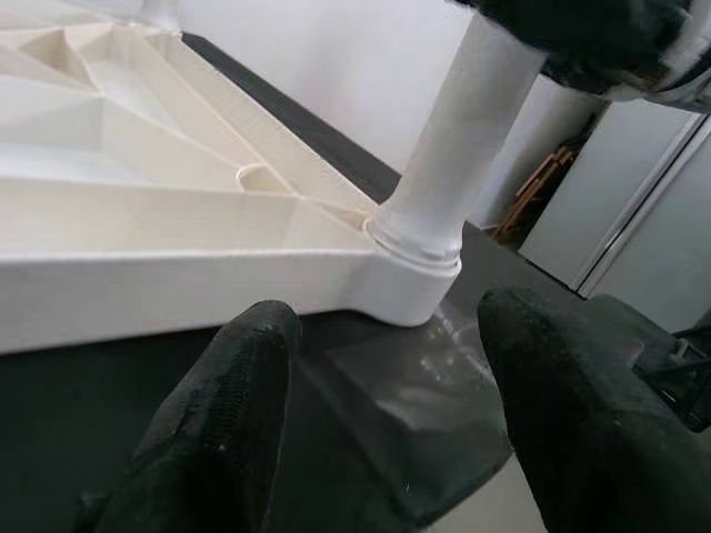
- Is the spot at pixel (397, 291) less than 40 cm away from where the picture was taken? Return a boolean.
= True
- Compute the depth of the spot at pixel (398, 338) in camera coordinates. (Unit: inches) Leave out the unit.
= 9.3
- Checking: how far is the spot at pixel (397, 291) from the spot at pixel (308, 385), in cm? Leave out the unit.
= 7.2
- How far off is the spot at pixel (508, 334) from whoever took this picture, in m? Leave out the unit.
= 0.085
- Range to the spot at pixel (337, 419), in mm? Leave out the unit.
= 175
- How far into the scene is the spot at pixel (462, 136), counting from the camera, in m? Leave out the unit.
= 0.202
